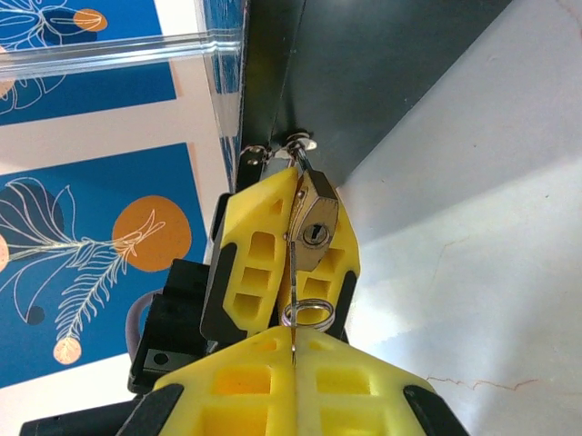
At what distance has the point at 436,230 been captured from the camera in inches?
7.18

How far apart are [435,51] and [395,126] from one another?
7.1 centimetres

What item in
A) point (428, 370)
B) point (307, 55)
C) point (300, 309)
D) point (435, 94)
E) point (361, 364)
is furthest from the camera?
point (428, 370)

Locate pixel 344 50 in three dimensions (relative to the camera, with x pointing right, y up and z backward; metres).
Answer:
(0.017, 0.053, -0.112)

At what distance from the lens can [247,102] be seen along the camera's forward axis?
0.417 feet

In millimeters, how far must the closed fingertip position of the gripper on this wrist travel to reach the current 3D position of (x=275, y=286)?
45

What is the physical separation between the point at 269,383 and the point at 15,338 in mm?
836

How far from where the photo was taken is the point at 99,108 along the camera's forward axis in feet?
2.570

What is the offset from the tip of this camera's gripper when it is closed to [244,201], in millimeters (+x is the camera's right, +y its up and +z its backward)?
(-19, 40, -49)

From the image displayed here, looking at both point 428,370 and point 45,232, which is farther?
point 45,232

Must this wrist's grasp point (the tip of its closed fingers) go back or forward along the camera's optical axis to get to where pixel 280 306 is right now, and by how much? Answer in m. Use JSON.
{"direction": "forward", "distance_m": 0.050}

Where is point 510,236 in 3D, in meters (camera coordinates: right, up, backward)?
(0.085, -0.007, -0.136)

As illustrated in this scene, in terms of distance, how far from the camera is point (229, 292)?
0.134 meters

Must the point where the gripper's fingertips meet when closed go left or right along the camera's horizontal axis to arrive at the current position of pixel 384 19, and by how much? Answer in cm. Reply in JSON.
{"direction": "right", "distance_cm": 2.6}

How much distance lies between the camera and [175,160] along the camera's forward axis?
792 mm

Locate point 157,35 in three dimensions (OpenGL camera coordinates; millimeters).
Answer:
(-302, 419, -814)

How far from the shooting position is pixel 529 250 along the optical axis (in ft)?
0.423

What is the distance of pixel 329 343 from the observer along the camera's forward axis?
0.081 metres

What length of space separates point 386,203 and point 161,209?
25.03 inches

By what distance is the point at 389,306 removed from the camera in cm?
25.6

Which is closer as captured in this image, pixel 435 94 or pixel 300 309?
pixel 300 309

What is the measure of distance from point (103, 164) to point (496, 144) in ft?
2.604

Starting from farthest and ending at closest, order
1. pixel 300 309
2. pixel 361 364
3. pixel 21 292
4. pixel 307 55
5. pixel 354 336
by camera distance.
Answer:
pixel 21 292, pixel 354 336, pixel 300 309, pixel 307 55, pixel 361 364

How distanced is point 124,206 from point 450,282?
72.0 centimetres

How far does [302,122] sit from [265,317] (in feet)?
0.272

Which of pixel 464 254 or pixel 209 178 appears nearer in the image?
pixel 464 254

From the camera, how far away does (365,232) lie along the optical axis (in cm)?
27.1
